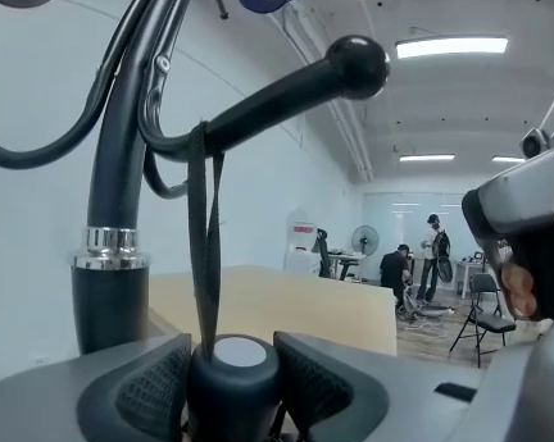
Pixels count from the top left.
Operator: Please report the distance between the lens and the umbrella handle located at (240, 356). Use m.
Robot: 0.086 meters.
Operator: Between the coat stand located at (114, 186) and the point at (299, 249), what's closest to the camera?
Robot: The coat stand located at (114, 186).
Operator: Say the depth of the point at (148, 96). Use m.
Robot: 0.088 meters.
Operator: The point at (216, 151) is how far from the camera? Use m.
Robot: 0.091 meters.
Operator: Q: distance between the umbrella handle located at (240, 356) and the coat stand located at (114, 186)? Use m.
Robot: 0.116 meters.
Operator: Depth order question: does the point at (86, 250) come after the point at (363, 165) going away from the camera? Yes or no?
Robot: No.
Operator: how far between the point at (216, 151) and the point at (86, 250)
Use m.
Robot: 0.087 meters.
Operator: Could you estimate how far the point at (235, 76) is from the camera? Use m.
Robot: 1.483 meters.
